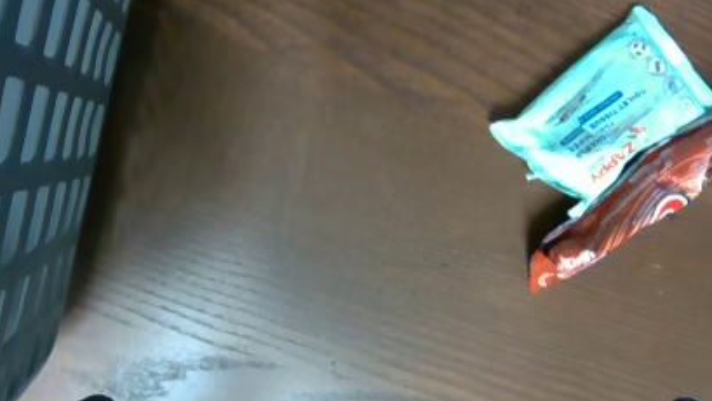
<question>Depth to point x=509, y=241, please.
[A] 36.4 cm
[B] 25.0 cm
[C] 76.7 cm
[D] 52.8 cm</question>
<answer>A</answer>
<question>How far away from the viewer does point x=533, y=67 sit?
[A] 58.4 cm
[B] 35.7 cm</question>
<answer>B</answer>
<question>Could you estimate how far point x=143, y=145 is from the camera?
[A] 19.7 cm
[B] 33.6 cm</question>
<answer>B</answer>
